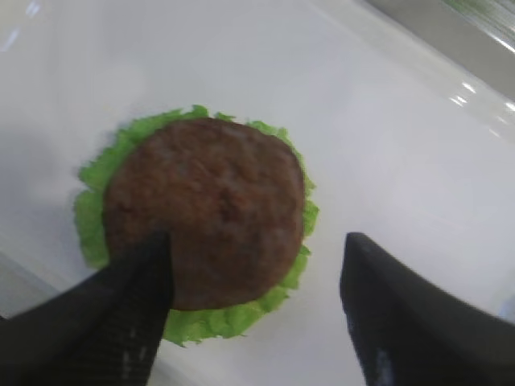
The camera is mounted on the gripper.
The gripper should point straight at the brown meat patty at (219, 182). How far must it move in each in-plane direction in mm?
Left 17 millimeters, then up 3 millimeters.
Teleop check — nudging the hand 30 millimeters forward, would it still be short of the brown meat patty? Answer yes or no.
Yes.
